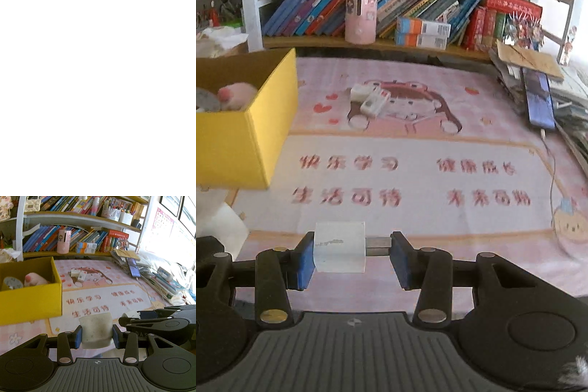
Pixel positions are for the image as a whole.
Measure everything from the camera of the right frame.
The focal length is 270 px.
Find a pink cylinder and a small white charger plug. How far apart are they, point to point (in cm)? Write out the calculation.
Pink cylinder: at (360, 13), depth ≈ 60.9 cm
Small white charger plug: at (339, 246), depth ≈ 13.0 cm
Gap across the image ≈ 45.0 cm
Depth gap = 60.9 - 13.0 = 47.9 cm
Total distance = √(gap across the image² + depth gap²) = √(45.0² + 47.9²) = 65.7 cm
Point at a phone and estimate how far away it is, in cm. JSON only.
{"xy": [539, 101], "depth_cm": 47.1}
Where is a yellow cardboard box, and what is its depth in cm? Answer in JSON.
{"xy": [206, 145], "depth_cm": 28.5}
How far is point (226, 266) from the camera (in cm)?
8.0
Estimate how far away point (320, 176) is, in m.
0.360
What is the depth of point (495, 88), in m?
0.611
